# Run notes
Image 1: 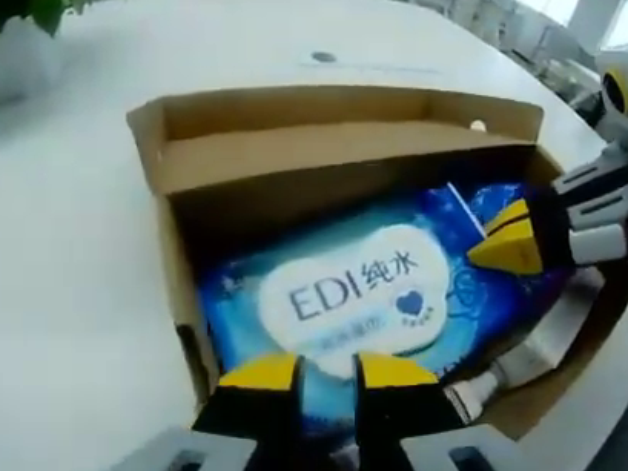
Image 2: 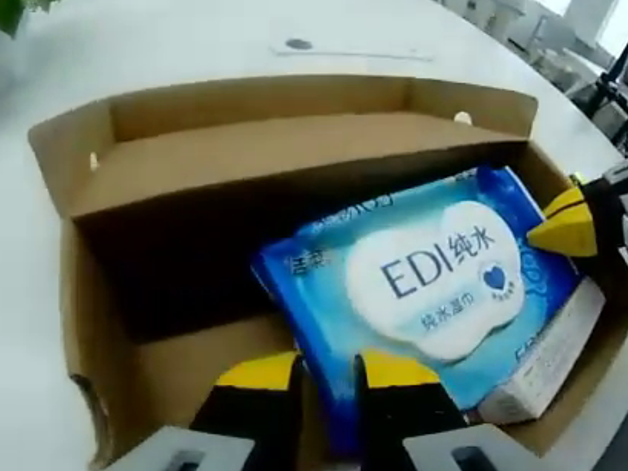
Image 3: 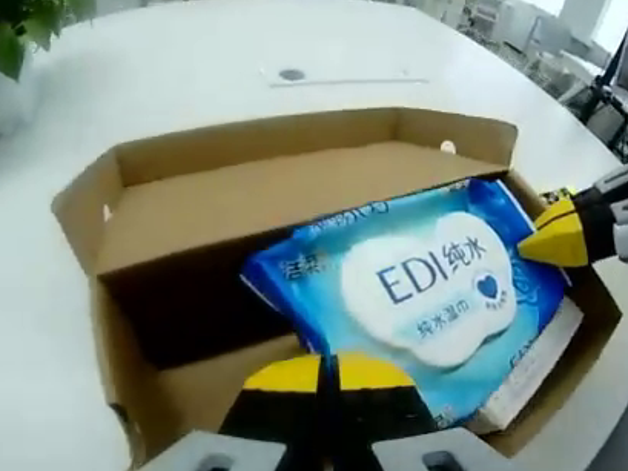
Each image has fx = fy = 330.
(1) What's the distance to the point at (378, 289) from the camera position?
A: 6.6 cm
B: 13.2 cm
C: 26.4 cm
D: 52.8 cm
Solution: B
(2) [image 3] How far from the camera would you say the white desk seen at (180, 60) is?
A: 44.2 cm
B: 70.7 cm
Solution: A
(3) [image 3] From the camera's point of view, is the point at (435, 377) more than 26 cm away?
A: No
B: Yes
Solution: A
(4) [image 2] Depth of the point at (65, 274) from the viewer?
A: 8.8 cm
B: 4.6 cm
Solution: A
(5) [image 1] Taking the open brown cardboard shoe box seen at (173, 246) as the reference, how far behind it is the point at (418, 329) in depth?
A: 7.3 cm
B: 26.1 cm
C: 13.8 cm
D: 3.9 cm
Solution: D
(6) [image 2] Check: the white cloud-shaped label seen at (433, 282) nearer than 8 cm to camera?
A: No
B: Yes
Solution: A
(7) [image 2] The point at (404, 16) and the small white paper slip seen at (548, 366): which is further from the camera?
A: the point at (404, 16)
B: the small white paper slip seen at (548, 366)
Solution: A
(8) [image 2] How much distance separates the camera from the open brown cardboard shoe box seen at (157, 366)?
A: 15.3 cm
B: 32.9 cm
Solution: A
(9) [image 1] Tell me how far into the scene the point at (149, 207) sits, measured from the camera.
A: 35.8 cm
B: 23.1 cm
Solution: B
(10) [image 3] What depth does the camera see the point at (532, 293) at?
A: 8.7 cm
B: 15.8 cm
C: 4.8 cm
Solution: B
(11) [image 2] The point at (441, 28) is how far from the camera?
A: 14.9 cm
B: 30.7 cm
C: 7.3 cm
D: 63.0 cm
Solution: D
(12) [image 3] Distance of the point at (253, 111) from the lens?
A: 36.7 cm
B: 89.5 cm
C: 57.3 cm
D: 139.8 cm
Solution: A
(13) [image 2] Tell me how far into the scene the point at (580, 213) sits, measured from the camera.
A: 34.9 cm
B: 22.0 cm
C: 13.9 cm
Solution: C
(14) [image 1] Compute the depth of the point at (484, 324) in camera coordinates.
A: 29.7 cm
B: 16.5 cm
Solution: B
